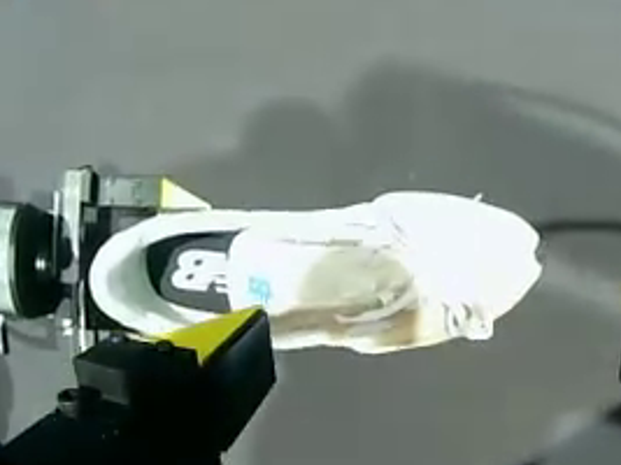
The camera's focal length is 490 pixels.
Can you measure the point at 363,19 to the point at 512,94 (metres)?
Around 0.136 m, point to point.
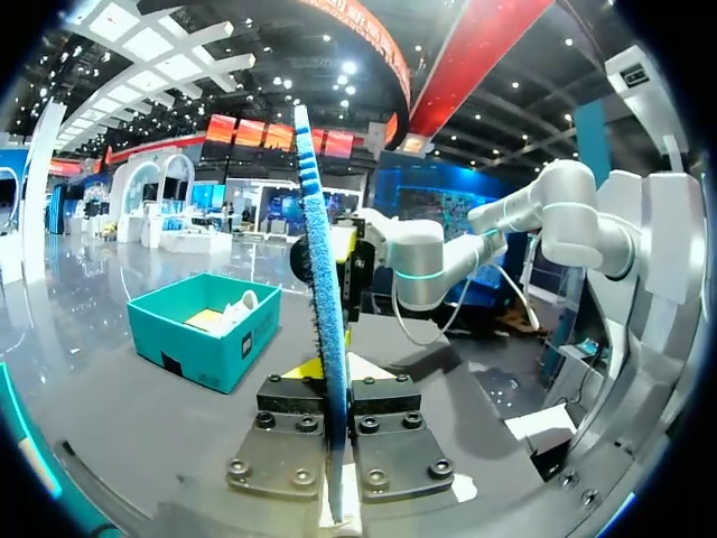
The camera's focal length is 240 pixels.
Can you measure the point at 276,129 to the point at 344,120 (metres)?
Around 2.179 m, point to point.
